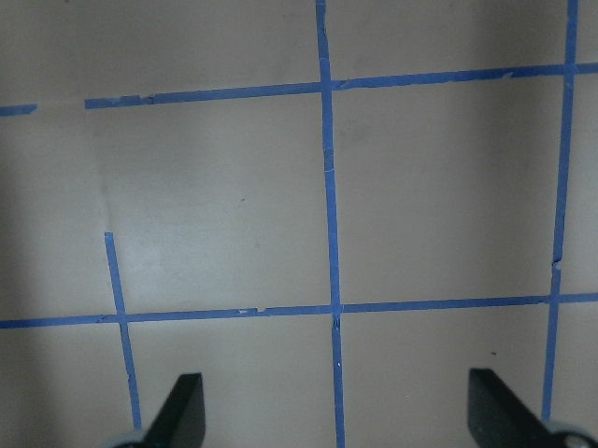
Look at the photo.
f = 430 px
Looking at this photo, what's the depth of point (x=81, y=250) (mm)? Roughly is fine. Leave out the unit.
485
I want to know how far point (x=71, y=148) is from the camera. In mm, please. Roughly is fine. Leave out the unit.
460
How far would I have to move to get from point (x=52, y=228) to point (x=71, y=148) in a straight line (mm)? Roughly is fine. Leave out the unit.
92
